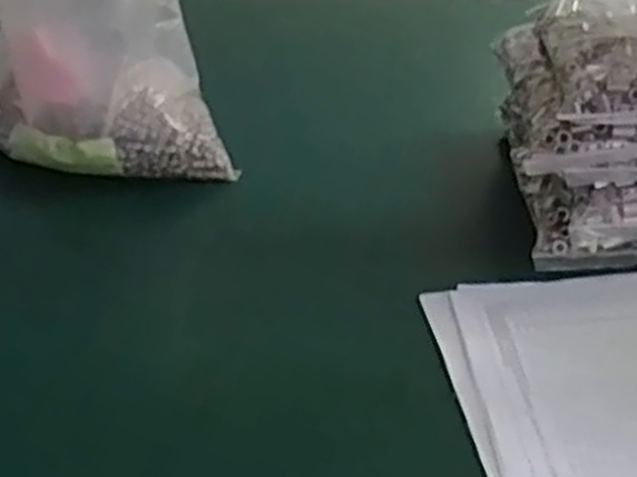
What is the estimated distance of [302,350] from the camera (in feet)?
2.512

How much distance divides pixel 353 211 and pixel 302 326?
0.109m

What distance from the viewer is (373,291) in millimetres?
767

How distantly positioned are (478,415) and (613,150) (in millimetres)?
196

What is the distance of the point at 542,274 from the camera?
0.589m

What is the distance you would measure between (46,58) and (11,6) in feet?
0.155

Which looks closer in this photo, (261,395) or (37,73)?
(37,73)

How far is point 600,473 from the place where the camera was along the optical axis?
1.479ft

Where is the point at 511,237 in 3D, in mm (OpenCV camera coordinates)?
(164, -1, 737)

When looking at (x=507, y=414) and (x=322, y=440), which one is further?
(x=322, y=440)

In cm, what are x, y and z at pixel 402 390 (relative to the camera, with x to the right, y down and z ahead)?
(7.2, 13.0, 75.6)

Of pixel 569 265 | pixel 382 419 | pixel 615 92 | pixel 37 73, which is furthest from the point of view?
pixel 382 419

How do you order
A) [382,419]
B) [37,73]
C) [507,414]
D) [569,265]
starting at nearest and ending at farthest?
[507,414]
[569,265]
[37,73]
[382,419]

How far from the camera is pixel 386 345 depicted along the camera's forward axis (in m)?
0.760

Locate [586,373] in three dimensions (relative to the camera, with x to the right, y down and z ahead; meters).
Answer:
(0.158, 0.080, 0.513)

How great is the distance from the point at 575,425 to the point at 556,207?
188mm

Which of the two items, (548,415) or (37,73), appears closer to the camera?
(548,415)

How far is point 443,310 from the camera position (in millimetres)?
558

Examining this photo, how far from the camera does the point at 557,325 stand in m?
0.551

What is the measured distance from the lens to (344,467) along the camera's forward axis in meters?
0.753

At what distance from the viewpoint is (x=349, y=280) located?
77.1 centimetres

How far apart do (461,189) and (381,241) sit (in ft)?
0.274

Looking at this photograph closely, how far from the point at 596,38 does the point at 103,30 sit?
343 mm
